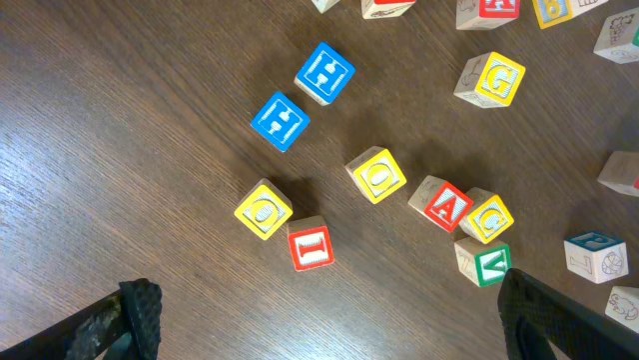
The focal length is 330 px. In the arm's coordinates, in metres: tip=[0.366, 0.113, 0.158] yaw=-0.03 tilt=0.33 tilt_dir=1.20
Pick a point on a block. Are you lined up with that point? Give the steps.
Block: at (265, 209)
Where the gripper would land: (294, 193)
Offset right in the image ≈ -0.022 m
Offset up in the image ≈ -0.006 m
Image right, in the arm's axes = (cos(yaw), sin(yaw)) = (cos(-0.03), sin(-0.03)) = (1.000, -0.030)
Image up, in the arm's axes = (-sin(yaw), cos(yaw)) = (0.030, 1.000)
Move = offset right * image right + offset up * image up = -0.022 * (1.000, -0.030) + (-0.006) * (0.030, 1.000) = (-0.022, -0.005) m
New position = tip + move = (0.366, 0.113) + (-0.022, -0.005) = (0.344, 0.108) m
Distance to move = sqrt((-0.022)^2 + (-0.005)^2) = 0.023 m
Lined up (within 0.02 m)? 0.023 >= 0.02, so no
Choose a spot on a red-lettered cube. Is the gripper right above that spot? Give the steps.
Red-lettered cube: at (310, 238)
Where the gripper would land: (294, 193)
Offset right in the image ≈ 0.010 m
Offset up in the image ≈ -0.028 m
Image right, in the arm's axes = (cos(yaw), sin(yaw)) = (cos(-0.03), sin(-0.03)) = (1.000, -0.030)
Image up, in the arm's axes = (-sin(yaw), cos(yaw)) = (0.030, 1.000)
Move = offset right * image right + offset up * image up = 0.010 * (1.000, -0.030) + (-0.028) * (0.030, 1.000) = (0.009, -0.028) m
New position = tip + move = (0.366, 0.113) + (0.009, -0.028) = (0.375, 0.085) m
Distance to move = sqrt(0.009^2 + (-0.028)^2) = 0.029 m
Lined up (within 0.02 m)? 0.029 >= 0.02, so no
